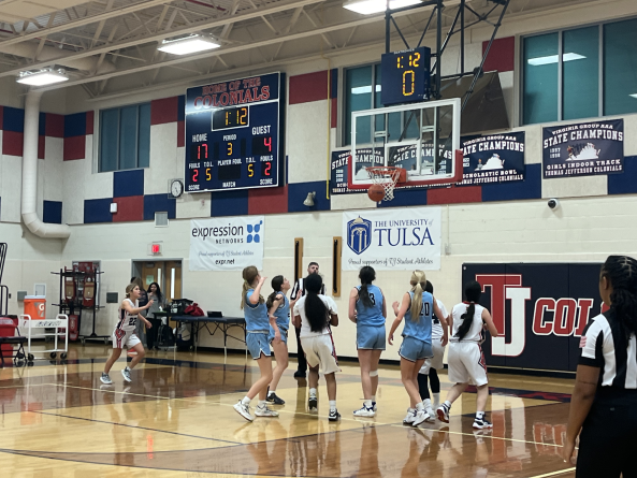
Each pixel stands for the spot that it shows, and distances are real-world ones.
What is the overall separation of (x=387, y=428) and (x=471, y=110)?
8393 millimetres

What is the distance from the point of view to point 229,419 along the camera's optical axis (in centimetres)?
979

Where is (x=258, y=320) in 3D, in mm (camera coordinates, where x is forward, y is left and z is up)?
(9804, 720, -977)

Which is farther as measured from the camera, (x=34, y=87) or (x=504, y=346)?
(x=34, y=87)

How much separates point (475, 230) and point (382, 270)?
233 centimetres

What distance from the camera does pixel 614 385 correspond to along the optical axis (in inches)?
148

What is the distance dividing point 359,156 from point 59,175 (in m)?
12.9

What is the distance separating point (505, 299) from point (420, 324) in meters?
6.63

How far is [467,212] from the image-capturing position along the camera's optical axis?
16.3 m

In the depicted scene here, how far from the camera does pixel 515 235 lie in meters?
15.7

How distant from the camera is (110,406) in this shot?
1076cm

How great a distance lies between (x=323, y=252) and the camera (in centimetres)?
1853

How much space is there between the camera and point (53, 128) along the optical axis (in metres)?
24.1

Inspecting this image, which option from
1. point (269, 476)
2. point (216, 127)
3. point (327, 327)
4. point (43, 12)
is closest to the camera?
point (269, 476)

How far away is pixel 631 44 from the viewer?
1462cm

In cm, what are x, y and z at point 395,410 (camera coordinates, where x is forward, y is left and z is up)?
(1071, -101, -224)

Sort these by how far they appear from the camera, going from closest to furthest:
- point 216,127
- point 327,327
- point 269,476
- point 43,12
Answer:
point 269,476 < point 327,327 < point 43,12 < point 216,127

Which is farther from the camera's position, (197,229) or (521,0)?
(197,229)

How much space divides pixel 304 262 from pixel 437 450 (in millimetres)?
11045

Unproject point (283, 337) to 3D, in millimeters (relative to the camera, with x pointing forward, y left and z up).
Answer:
(11250, 487, -1357)

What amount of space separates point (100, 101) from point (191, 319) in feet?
26.1

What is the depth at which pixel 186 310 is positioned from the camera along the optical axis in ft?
66.0
